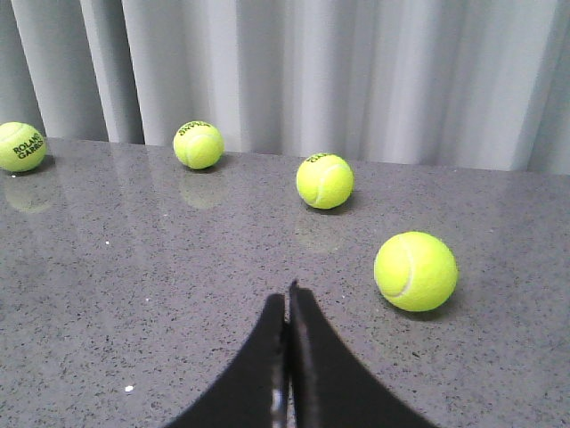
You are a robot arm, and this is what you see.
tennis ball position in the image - (416,272)
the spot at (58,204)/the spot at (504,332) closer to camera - the spot at (504,332)
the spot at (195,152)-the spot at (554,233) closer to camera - the spot at (554,233)
